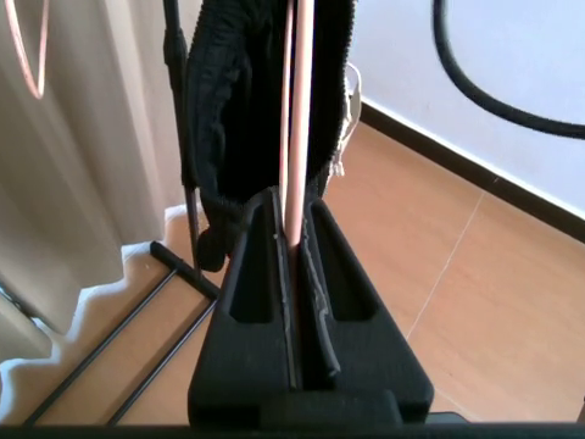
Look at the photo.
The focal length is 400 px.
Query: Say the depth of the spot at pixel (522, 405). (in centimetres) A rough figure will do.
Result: 114 centimetres
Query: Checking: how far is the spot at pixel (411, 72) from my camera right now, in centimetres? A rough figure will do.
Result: 149 centimetres
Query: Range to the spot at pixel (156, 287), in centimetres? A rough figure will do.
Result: 117 centimetres
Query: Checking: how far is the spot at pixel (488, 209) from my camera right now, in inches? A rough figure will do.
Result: 60 inches
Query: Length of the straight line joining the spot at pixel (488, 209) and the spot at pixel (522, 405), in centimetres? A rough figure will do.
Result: 68 centimetres
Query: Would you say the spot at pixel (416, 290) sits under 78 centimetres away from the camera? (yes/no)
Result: no
